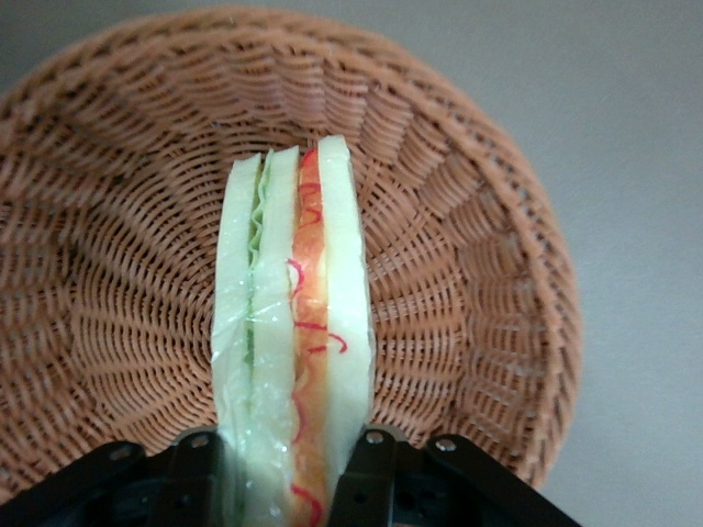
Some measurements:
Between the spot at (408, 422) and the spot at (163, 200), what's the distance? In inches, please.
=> roughly 6.9 in
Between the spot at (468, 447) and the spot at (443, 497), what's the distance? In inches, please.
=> roughly 0.6 in
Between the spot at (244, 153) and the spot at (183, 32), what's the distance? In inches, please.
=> roughly 2.3 in
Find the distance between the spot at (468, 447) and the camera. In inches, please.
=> roughly 4.4 in
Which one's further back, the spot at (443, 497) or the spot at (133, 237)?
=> the spot at (133, 237)
